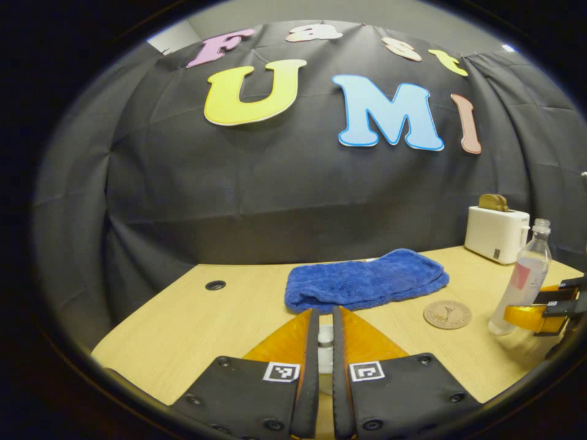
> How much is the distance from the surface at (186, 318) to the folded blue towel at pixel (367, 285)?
approx 0.395 metres
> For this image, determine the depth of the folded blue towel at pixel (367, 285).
It's about 0.367 metres away.
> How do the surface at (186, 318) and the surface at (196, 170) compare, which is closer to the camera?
I'd say the surface at (186, 318).
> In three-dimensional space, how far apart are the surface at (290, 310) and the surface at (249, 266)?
Estimated: 0.296 metres.
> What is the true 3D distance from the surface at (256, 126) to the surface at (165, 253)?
Approximately 0.589 metres.
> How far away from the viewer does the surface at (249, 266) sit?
Roughly 0.617 metres from the viewpoint.
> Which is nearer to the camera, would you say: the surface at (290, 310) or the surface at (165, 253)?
The surface at (290, 310) is closer to the camera.
